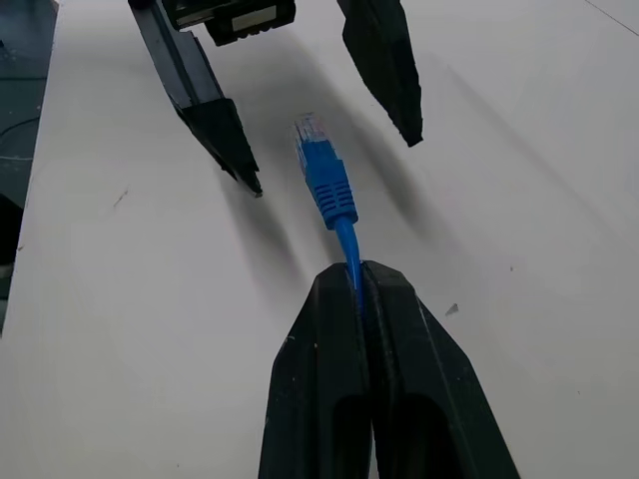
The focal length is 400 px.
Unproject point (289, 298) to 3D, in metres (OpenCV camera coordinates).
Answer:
(-0.010, 0.024, 0.158)

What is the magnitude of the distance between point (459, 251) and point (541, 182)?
0.218 ft

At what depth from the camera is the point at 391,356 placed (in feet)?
0.21

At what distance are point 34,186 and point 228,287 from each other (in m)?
0.12

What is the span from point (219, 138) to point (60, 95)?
0.16 m

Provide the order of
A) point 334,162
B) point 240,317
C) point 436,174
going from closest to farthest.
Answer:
point 334,162 < point 240,317 < point 436,174

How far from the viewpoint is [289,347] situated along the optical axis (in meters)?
0.07

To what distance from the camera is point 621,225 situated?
18.2 cm

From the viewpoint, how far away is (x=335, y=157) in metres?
0.12

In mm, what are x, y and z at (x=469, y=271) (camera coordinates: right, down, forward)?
(66, 14, 166)

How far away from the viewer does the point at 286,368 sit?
6.4 cm

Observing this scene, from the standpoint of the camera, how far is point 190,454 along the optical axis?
0.12m

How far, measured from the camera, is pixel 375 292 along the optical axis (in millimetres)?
78

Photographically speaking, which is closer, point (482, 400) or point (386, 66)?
point (482, 400)

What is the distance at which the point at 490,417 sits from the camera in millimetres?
60

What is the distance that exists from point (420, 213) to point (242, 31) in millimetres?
109

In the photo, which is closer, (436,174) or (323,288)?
(323,288)

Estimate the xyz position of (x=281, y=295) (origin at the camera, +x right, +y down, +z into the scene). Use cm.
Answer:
(-1.3, 2.3, 15.8)

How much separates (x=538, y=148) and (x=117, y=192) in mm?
218

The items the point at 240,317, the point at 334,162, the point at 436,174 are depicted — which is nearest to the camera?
the point at 334,162

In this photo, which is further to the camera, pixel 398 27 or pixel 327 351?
pixel 398 27

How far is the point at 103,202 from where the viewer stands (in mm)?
184

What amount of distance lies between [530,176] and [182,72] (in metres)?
0.17
